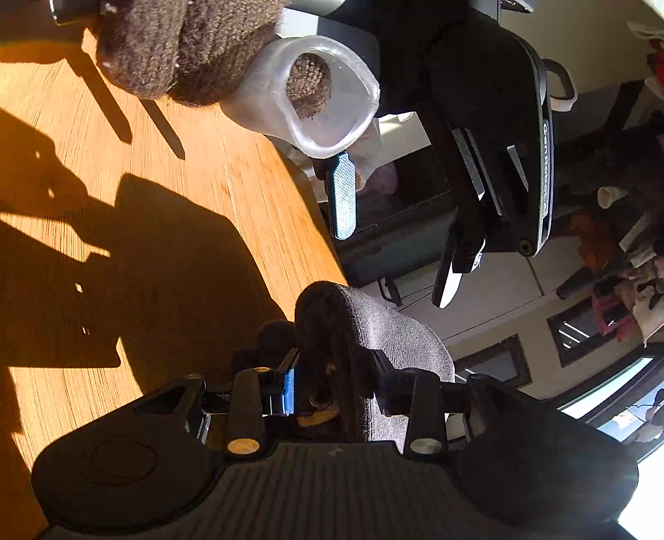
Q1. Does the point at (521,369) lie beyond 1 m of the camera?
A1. yes

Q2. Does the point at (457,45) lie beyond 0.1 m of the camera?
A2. no

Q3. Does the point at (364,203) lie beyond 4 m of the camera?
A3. no

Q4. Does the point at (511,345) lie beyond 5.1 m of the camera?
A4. no

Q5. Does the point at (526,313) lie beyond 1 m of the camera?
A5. yes

